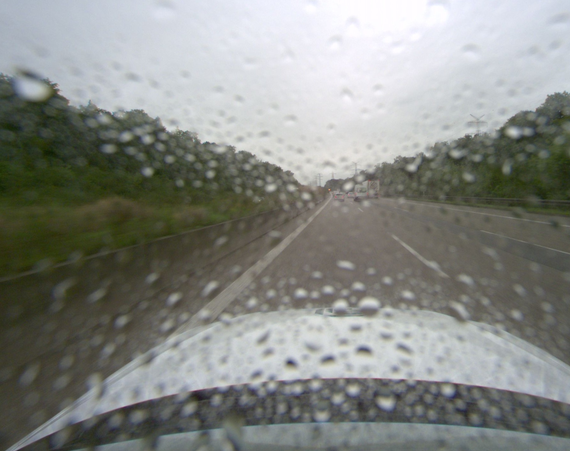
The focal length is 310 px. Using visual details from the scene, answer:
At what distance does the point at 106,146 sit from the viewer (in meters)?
61.1

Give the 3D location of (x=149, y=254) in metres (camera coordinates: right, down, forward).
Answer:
(-2.03, 0.41, 5.30)

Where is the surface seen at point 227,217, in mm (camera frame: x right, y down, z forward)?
(-1499, -266, 9057)

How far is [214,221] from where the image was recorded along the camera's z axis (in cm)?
804

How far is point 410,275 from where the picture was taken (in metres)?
5.43

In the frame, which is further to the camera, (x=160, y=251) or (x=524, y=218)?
(x=524, y=218)

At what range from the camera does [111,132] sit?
59763 mm

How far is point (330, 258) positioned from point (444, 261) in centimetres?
251

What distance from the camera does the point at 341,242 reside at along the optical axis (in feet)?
30.8

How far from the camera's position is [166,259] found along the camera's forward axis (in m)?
5.73

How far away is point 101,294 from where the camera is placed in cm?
437

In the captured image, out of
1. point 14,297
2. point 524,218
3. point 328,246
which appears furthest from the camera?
point 524,218

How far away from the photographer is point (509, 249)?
709 cm

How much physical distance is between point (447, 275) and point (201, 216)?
5247 mm

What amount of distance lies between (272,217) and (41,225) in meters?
9.83

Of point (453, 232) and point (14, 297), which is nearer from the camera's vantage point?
point (14, 297)

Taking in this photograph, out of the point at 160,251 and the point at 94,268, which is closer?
the point at 94,268

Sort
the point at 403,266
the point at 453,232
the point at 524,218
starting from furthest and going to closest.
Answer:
the point at 524,218 > the point at 453,232 > the point at 403,266

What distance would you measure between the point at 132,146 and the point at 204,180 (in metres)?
18.4

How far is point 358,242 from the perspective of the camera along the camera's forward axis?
9.30 m

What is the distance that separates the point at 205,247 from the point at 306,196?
22629 mm

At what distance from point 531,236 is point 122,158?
63812 mm

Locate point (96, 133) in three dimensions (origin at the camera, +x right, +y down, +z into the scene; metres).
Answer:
(-31.77, -15.90, 58.11)
